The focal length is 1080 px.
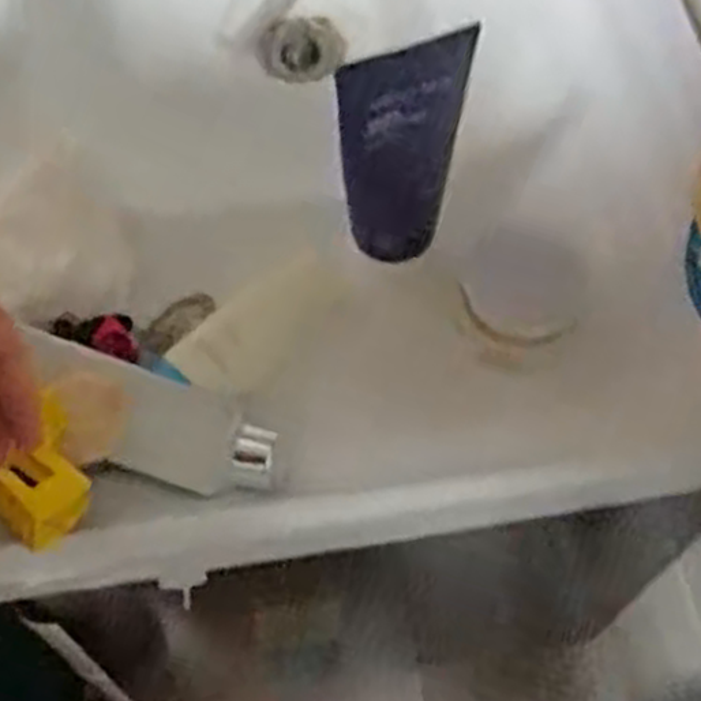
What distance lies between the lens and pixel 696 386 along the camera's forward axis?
21.97 inches

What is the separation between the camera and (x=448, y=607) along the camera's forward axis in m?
1.168

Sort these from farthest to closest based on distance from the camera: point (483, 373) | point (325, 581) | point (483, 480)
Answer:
1. point (325, 581)
2. point (483, 373)
3. point (483, 480)

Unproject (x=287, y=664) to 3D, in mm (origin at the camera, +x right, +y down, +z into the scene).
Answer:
(-72, 355, 1229)

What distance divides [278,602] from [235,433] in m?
0.696

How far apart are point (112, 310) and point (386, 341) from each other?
158mm

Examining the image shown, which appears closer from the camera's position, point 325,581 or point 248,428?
point 248,428

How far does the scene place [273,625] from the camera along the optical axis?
1224 millimetres

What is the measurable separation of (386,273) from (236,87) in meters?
0.324

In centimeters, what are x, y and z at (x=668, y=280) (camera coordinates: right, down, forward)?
(17.4, -3.9, 59.1)

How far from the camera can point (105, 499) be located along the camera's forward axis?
55.5 centimetres

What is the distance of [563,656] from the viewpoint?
1.118 metres

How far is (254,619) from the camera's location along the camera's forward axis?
1.229m

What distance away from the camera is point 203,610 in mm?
1238

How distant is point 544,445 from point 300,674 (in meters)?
0.746

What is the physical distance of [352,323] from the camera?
62.7cm

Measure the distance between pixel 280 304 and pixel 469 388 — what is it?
0.121 m

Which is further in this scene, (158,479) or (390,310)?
(390,310)

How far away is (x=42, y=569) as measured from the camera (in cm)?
54.7

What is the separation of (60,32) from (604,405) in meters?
0.569

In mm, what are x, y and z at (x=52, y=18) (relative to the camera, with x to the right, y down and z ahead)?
(-247, -276, 878)

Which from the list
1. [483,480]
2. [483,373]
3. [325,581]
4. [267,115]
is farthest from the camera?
[325,581]

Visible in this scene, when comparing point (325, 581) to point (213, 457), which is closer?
point (213, 457)
